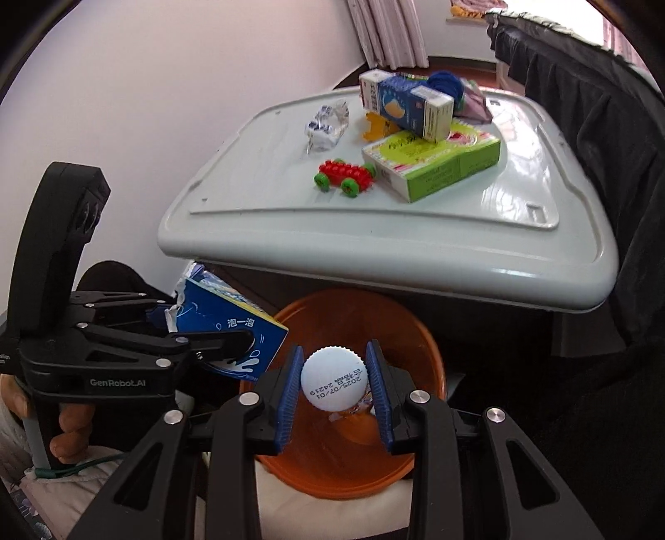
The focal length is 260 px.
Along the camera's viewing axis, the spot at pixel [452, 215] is 21.3 cm out.
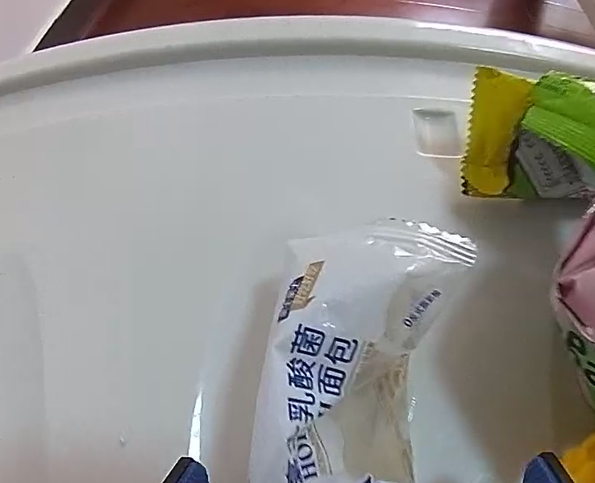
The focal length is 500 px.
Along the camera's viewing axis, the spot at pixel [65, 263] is 17.5 cm out.
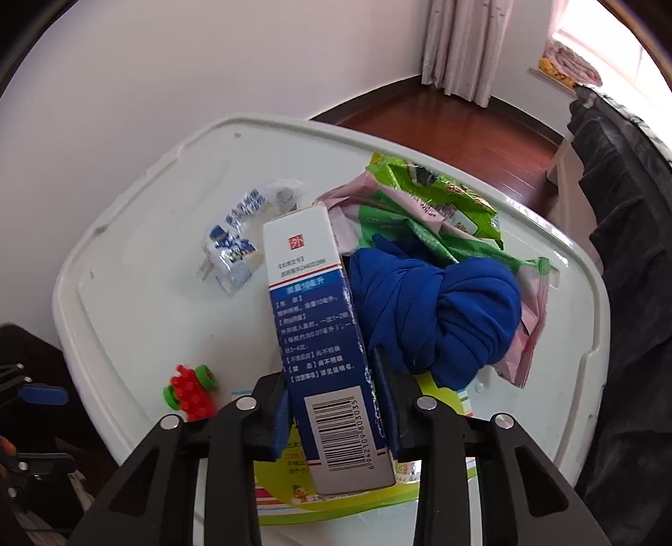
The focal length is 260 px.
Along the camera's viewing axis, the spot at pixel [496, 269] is 10.8 cm out.
